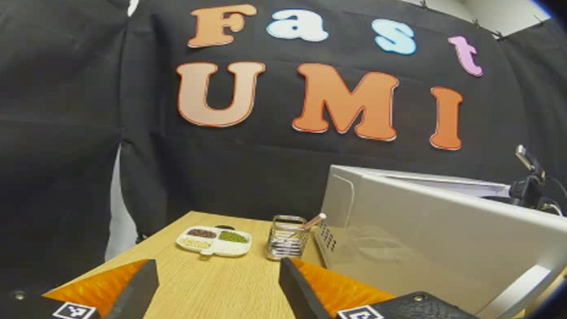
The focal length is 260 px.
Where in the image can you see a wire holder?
[286, 237]

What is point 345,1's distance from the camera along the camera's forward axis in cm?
90.0

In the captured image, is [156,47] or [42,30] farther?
[156,47]

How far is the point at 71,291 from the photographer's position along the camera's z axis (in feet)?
0.244

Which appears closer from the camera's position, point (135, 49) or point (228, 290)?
point (228, 290)

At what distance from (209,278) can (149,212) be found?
675 mm

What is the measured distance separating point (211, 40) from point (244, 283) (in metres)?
0.946

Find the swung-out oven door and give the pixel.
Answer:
(450,247)

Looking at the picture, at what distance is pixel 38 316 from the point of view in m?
0.043

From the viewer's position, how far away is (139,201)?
3.083ft

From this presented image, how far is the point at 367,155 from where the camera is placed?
0.924 m

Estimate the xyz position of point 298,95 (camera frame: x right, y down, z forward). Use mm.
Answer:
(60, -257, 906)

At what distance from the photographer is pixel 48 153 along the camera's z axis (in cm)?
54.4

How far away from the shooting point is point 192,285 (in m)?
0.388

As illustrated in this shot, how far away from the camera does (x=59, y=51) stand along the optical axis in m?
0.538

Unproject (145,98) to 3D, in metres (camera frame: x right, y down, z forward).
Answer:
(-0.547, -0.290, 0.919)

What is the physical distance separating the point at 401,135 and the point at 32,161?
1.242 m

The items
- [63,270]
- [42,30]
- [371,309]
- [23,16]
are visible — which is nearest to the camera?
[371,309]

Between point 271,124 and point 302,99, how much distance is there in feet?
0.506
